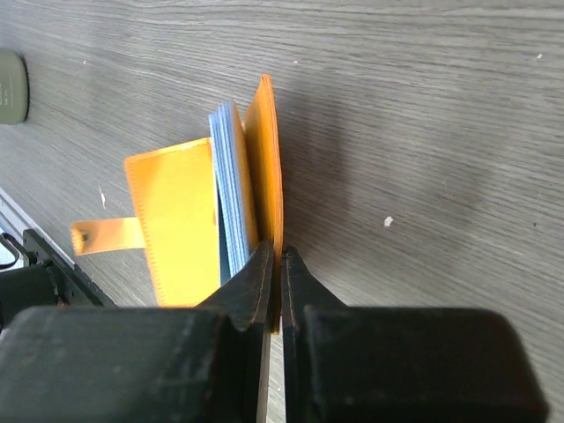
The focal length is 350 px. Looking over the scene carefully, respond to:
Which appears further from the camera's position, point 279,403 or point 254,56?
point 279,403

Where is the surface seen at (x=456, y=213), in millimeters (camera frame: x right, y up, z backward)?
(73, -1, -144)

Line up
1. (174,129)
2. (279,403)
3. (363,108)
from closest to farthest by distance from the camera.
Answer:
(363,108) → (279,403) → (174,129)

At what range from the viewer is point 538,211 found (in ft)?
0.416

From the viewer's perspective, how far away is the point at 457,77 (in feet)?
0.449

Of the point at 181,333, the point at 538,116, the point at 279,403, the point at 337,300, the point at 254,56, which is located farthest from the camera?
the point at 279,403

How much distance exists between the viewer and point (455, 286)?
14.8 cm

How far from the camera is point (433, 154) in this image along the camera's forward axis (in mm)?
146

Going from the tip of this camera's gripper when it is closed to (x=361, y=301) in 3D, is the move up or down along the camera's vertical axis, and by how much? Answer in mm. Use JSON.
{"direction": "down", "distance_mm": 29}

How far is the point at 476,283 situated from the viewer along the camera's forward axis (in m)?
0.143

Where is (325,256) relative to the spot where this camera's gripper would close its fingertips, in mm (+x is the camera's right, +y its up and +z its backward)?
(26, -7, -37)

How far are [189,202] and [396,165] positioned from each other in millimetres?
126

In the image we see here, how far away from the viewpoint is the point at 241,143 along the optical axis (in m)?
0.145

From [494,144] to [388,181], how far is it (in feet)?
0.147

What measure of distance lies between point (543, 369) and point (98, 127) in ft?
1.168

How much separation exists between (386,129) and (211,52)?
0.127 m

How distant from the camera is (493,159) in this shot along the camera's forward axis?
0.438 ft

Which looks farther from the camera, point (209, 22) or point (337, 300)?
point (209, 22)

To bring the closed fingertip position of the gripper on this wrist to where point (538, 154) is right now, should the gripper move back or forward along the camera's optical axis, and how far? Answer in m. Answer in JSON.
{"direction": "back", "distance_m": 0.025}

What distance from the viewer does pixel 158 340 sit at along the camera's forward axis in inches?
1.29

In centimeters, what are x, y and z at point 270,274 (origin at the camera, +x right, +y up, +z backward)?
(-0.4, -2.0, -10.9)

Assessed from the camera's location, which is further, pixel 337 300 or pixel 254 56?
pixel 254 56

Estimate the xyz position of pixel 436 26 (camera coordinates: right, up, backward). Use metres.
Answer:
(0.062, 0.075, -0.139)

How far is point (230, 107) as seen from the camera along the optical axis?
0.141 m

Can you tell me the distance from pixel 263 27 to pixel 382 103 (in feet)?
0.277

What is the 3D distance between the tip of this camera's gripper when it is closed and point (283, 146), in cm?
7.0

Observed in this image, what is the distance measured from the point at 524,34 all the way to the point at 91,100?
1.084 feet
